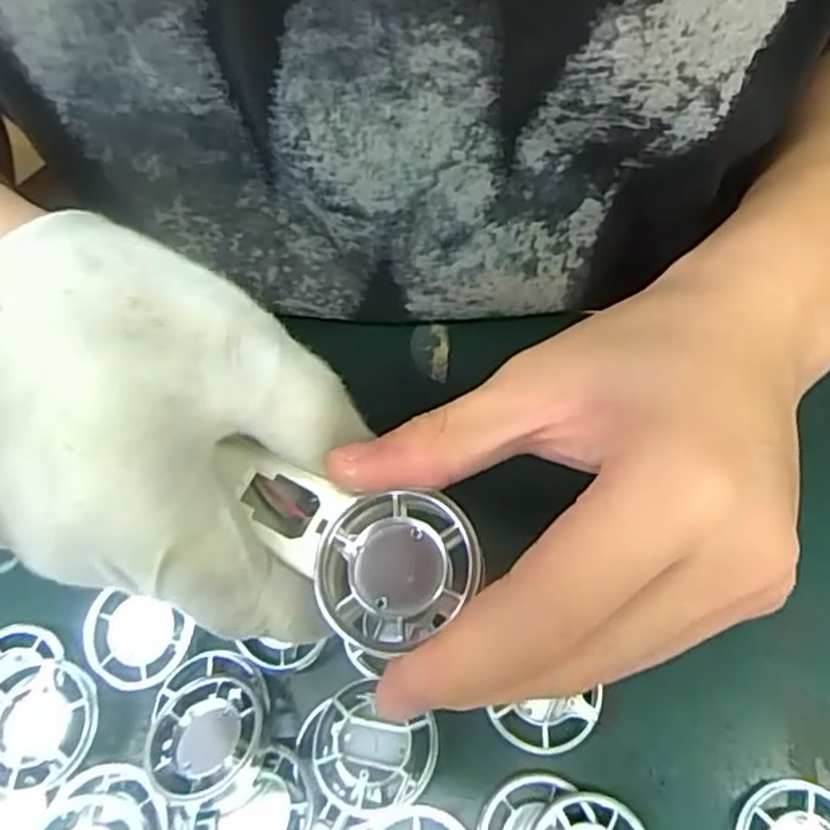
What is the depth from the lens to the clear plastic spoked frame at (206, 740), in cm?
23.7
